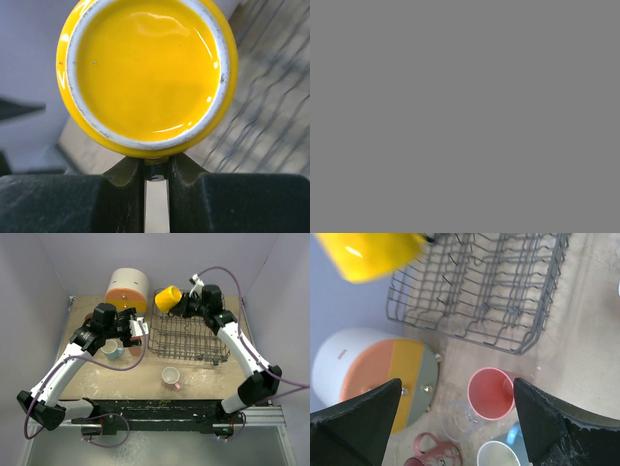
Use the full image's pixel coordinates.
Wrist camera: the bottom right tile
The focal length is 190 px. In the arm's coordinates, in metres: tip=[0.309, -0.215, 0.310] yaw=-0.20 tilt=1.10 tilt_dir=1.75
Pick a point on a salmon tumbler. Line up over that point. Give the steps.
Salmon tumbler: pixel (490, 394)
Spot straight below the gripper: (545, 380)
Offset right in the picture ≈ -0.092 m
Offset up in the picture ≈ -0.029 m
Picture right, in the arm's axes = (cos(yaw), sin(yaw)) = (cos(-0.20), sin(-0.20)) = (0.980, -0.199)
Picture up, in the arm's axes = (-sin(yaw), cos(yaw)) = (0.199, 0.980)
Move = offset right × picture right + offset up × picture up = -0.092 × (0.980, -0.199) + (-0.029) × (0.199, 0.980) = (-0.096, -0.010) m
Target = tip + move = (0.309, -0.215) + (-0.096, -0.010) = (0.213, -0.225) m
Length of the move = √((-0.096)² + (-0.010)²) = 0.097 m
Lined up before the move (within 0.02 m)? 0.097 ≥ 0.02, so no
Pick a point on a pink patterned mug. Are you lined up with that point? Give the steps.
Pink patterned mug: pixel (433, 454)
Spot straight below the gripper: (545, 380)
Offset right in the picture ≈ -0.235 m
Offset up in the picture ≈ -0.170 m
Picture right, in the arm's axes = (cos(yaw), sin(yaw)) = (cos(-0.20), sin(-0.20)) = (0.980, -0.199)
Picture up, in the arm's axes = (-sin(yaw), cos(yaw)) = (0.199, 0.980)
Move = offset right × picture right + offset up × picture up = -0.235 × (0.980, -0.199) + (-0.170) × (0.199, 0.980) = (-0.264, -0.120) m
Target = tip + move = (0.309, -0.215) + (-0.264, -0.120) = (0.045, -0.335) m
Length of the move = √((-0.264)² + (-0.120)²) = 0.290 m
Lined up (within 0.02 m)? 0.290 ≥ 0.02, so no
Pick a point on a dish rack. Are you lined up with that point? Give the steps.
Dish rack: pixel (504, 291)
Spot straight below the gripper: (545, 380)
Offset right in the picture ≈ -0.079 m
Offset up in the picture ≈ 0.209 m
Picture right, in the arm's axes = (cos(yaw), sin(yaw)) = (cos(-0.20), sin(-0.20)) = (0.980, -0.199)
Picture up, in the arm's axes = (-sin(yaw), cos(yaw)) = (0.199, 0.980)
Move = offset right × picture right + offset up × picture up = -0.079 × (0.980, -0.199) + 0.209 × (0.199, 0.980) = (-0.036, 0.221) m
Target = tip + move = (0.309, -0.215) + (-0.036, 0.221) = (0.273, 0.006) m
Length of the move = √((-0.036)² + 0.221²) = 0.224 m
Lined up (within 0.02 m)? 0.224 ≥ 0.02, so no
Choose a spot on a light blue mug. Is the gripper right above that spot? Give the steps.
Light blue mug: pixel (504, 456)
Spot straight below the gripper: (545, 380)
Offset right in the picture ≈ -0.098 m
Offset up in the picture ≈ -0.171 m
Picture right, in the arm's axes = (cos(yaw), sin(yaw)) = (cos(-0.20), sin(-0.20)) = (0.980, -0.199)
Picture up, in the arm's axes = (-sin(yaw), cos(yaw)) = (0.199, 0.980)
Move = offset right × picture right + offset up × picture up = -0.098 × (0.980, -0.199) + (-0.171) × (0.199, 0.980) = (-0.130, -0.148) m
Target = tip + move = (0.309, -0.215) + (-0.130, -0.148) = (0.179, -0.363) m
Length of the move = √((-0.130)² + (-0.148)²) = 0.197 m
Lined up (within 0.02 m)? 0.197 ≥ 0.02, so no
